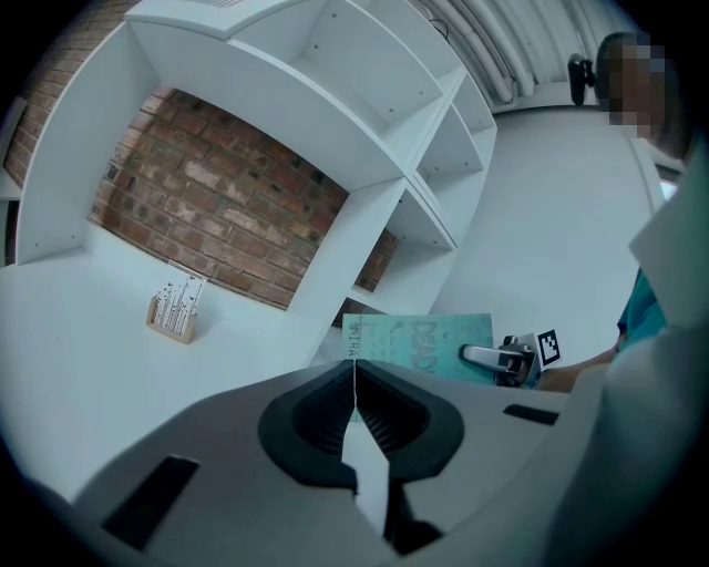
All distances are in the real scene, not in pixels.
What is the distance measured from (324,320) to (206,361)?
0.334 m

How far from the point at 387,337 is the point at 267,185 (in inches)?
20.26

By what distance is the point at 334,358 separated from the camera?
61.0cm

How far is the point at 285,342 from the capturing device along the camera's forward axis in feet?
1.344

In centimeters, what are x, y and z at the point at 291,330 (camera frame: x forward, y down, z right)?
(40.5, 12.5, -15.7)

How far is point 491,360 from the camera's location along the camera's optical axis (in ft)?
0.634

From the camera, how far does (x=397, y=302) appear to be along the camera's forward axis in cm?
53.9

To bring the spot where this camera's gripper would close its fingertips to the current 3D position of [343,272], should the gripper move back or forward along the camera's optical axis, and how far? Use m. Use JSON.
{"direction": "forward", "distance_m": 0.210}

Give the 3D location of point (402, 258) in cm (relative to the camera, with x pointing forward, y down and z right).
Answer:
(58.9, -8.4, 17.8)

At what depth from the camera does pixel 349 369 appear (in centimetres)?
9.7

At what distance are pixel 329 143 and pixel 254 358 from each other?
0.566m

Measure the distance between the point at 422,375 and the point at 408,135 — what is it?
48.3cm

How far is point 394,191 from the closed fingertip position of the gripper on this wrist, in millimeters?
307

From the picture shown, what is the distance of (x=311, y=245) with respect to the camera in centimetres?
55.1

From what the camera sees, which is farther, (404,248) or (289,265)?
(404,248)

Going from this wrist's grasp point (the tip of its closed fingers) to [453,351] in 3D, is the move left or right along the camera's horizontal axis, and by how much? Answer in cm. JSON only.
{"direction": "right", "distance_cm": 15.2}

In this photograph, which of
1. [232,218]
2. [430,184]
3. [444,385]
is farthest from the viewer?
[430,184]

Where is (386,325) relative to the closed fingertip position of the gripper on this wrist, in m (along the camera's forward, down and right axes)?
(0.155, 0.017, 0.045)

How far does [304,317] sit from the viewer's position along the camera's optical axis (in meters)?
0.379

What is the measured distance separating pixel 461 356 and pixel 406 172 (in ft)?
1.126

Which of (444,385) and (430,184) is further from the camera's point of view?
(430,184)

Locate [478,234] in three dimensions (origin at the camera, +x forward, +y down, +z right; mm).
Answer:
(717, -241, 629)

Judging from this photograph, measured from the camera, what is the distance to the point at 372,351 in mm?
253

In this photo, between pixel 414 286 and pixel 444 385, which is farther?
pixel 414 286

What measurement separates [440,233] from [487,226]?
1.841 feet

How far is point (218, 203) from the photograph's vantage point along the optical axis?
37.6 cm

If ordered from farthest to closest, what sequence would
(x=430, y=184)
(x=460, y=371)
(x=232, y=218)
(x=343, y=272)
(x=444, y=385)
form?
(x=430, y=184) → (x=232, y=218) → (x=343, y=272) → (x=460, y=371) → (x=444, y=385)
